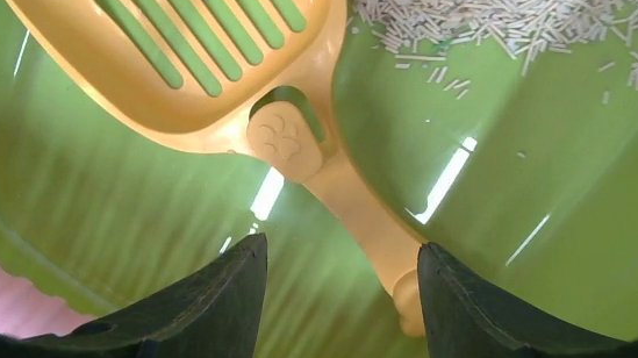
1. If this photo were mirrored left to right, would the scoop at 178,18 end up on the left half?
no
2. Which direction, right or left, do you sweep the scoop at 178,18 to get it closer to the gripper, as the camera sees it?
right
